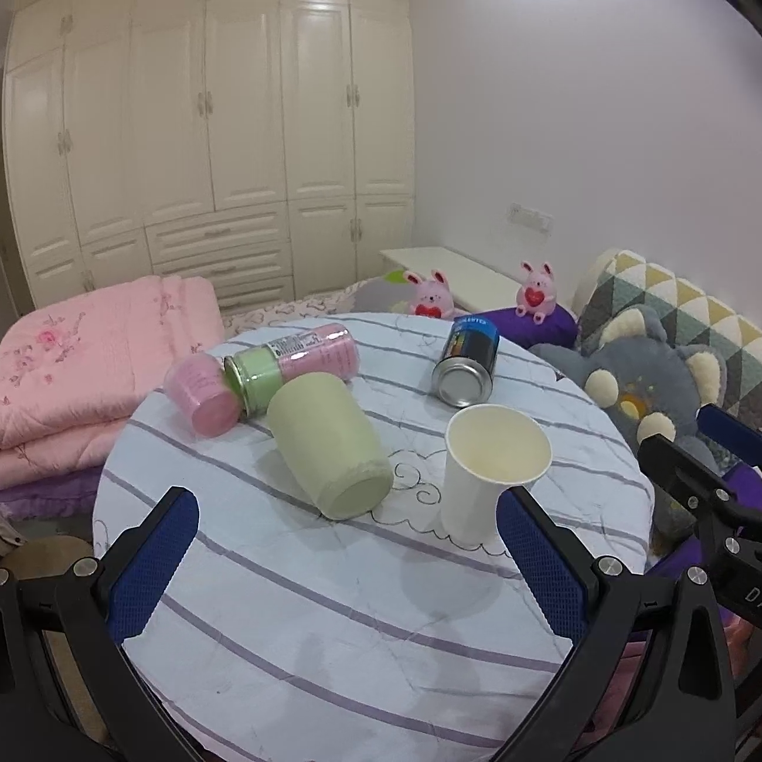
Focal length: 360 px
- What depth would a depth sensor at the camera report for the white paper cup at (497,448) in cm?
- 23.9 cm
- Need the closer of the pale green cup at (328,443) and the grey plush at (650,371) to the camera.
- The pale green cup
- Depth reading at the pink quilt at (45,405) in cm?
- 62.3 cm
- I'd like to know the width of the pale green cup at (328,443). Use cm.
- 7.0 cm
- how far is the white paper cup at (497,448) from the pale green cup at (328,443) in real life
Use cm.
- 12.1 cm
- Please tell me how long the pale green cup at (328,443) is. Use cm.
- 12.0 cm
